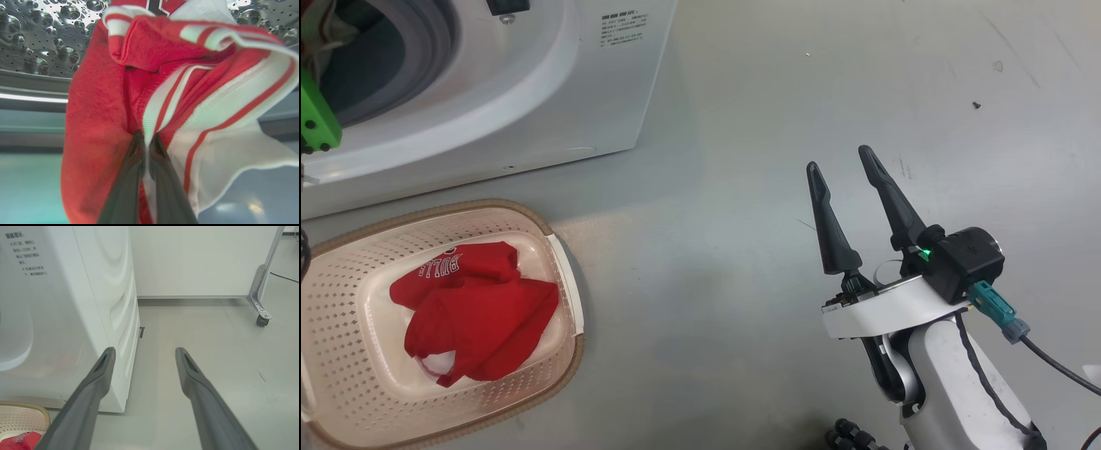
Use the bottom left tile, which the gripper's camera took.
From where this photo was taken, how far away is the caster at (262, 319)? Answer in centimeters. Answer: The depth is 74.2 cm.
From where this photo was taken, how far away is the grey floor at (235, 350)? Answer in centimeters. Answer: The depth is 66.4 cm.
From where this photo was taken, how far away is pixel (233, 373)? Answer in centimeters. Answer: The depth is 57.5 cm.
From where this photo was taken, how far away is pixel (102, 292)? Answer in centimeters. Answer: The depth is 29.5 cm.
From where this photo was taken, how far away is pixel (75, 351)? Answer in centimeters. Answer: The depth is 26.2 cm.
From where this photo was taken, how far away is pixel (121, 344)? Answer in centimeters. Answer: The depth is 41.5 cm.
